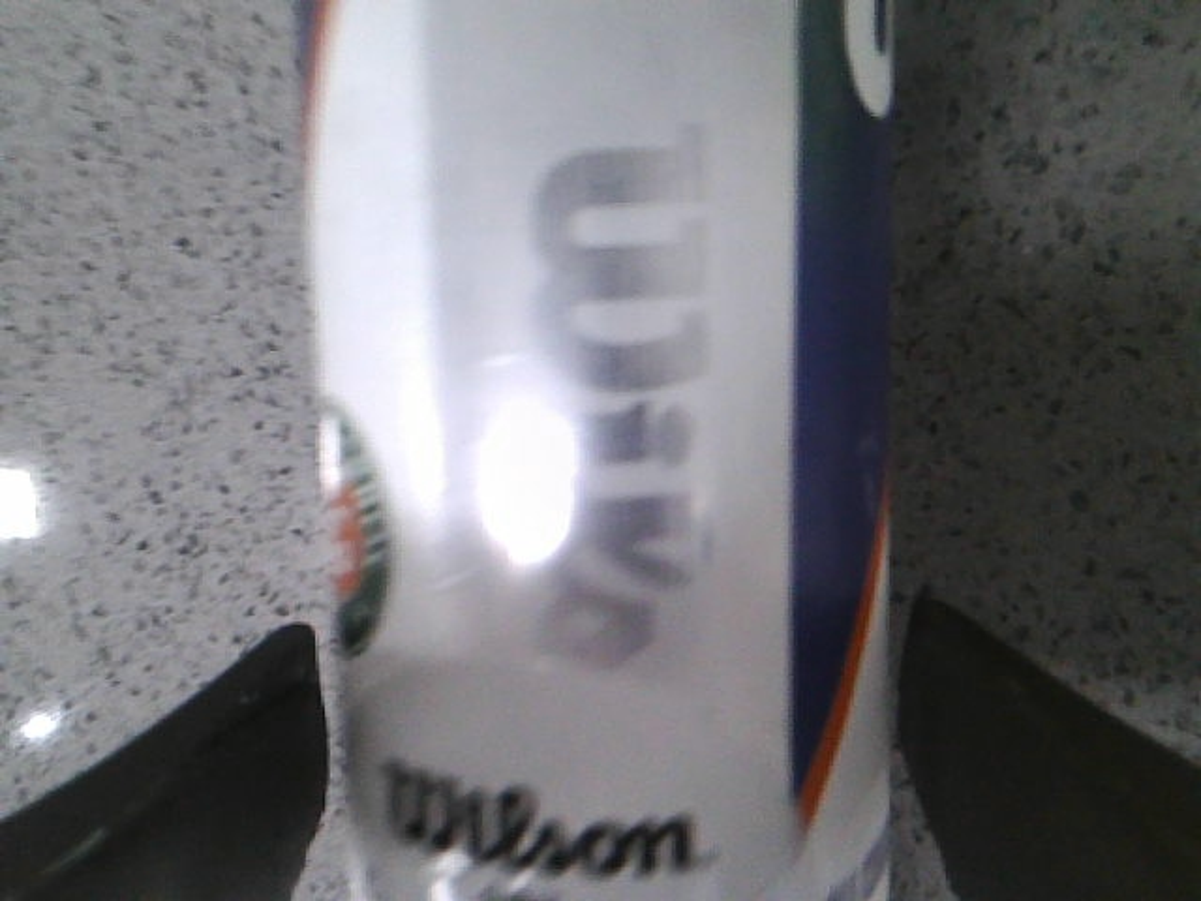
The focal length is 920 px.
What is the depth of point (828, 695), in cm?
8.4
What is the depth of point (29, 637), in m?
0.180
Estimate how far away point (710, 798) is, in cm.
8.0
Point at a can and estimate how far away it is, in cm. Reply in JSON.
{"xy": [597, 216], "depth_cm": 7.3}
